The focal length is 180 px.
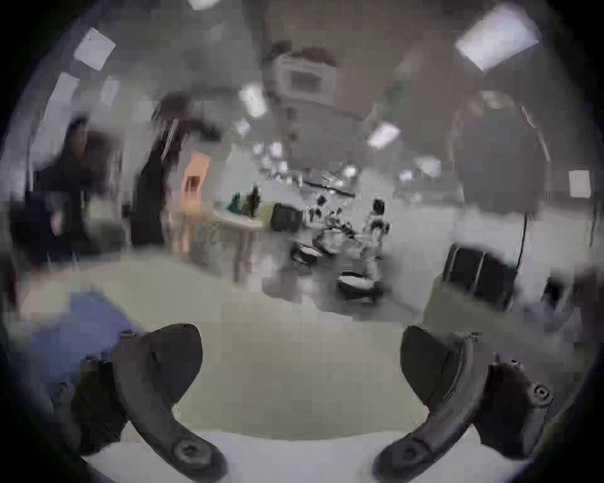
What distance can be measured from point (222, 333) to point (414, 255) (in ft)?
10.279

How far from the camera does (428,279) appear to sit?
2296mm

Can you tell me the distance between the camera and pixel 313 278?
3.091 m

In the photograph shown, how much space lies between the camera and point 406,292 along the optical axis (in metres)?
2.772

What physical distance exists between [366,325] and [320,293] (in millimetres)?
1577

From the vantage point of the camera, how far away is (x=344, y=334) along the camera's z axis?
2.599 feet

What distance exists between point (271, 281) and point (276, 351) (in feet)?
6.617

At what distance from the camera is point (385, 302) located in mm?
2359

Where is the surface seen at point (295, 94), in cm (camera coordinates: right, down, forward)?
(-12.3, -274.8, 258.1)

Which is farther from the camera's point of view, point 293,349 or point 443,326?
point 443,326

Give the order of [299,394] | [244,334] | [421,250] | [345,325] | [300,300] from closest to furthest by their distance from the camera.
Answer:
[299,394] → [244,334] → [345,325] → [300,300] → [421,250]

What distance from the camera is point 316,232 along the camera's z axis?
3908 millimetres

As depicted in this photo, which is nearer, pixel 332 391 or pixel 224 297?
pixel 332 391

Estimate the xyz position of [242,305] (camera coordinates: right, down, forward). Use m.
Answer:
(-0.330, 0.351, 0.912)

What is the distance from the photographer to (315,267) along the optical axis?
387.3cm

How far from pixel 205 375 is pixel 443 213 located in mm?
3136

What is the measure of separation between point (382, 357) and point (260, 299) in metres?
0.745

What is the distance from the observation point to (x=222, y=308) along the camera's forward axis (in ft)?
2.718

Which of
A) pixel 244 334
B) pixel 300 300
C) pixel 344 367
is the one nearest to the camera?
pixel 344 367

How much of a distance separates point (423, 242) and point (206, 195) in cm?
749.4

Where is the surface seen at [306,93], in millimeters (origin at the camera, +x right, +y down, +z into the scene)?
(80, -2705, 2515)

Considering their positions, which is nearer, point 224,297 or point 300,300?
point 224,297

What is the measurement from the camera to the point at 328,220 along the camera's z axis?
383.6 cm
